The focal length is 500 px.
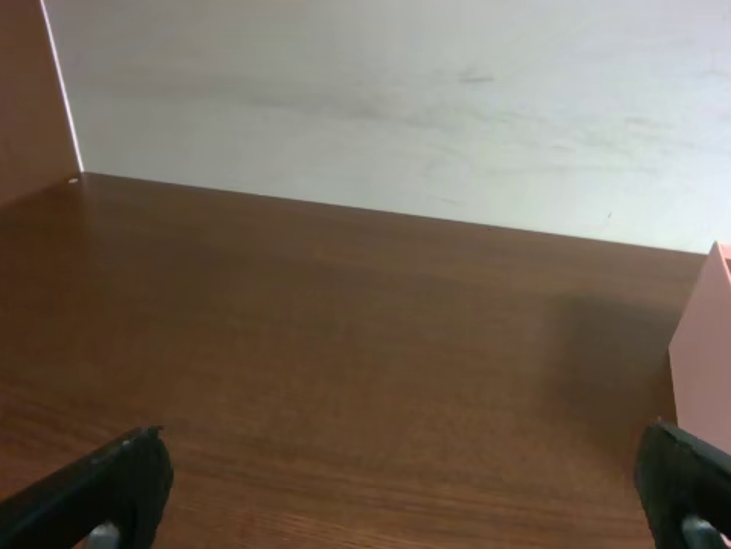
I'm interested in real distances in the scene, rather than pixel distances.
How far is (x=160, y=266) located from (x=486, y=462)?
0.362m

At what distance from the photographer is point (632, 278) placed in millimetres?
507

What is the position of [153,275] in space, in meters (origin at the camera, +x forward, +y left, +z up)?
(0.486, 0.200, -0.001)

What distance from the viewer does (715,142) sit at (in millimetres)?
507

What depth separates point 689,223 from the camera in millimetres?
556

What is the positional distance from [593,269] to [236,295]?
371 millimetres

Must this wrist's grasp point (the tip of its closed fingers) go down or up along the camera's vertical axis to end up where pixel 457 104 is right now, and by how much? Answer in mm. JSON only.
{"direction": "up", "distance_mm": 228}

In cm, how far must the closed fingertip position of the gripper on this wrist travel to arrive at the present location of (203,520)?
21.9

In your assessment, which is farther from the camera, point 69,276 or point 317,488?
point 69,276

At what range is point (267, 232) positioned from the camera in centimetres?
57.4

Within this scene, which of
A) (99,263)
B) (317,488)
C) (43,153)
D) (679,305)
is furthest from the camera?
(43,153)

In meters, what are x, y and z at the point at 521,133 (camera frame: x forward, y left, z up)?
(0.556, -0.180, 0.162)

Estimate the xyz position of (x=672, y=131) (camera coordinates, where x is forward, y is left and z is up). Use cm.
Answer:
(51.3, -33.7, 15.7)

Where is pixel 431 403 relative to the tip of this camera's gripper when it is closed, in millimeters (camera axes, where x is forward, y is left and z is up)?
(249, -40, -56)

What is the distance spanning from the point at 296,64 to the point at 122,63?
0.737 feet

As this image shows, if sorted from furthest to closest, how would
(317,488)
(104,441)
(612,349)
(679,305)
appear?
(679,305)
(612,349)
(104,441)
(317,488)

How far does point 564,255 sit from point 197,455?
42.9 cm

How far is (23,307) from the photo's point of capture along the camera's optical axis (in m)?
0.433

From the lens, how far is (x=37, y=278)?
0.474 meters

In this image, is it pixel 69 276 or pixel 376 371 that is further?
pixel 69 276

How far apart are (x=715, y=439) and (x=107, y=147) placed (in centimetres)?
74.5

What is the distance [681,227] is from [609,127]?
0.508 ft

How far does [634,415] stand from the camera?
336 millimetres

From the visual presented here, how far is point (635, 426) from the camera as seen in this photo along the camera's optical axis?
1.073ft

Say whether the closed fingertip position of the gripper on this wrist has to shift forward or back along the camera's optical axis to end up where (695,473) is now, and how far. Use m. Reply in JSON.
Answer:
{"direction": "back", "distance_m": 0.022}

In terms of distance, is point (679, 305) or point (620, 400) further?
point (679, 305)

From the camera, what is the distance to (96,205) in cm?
62.3
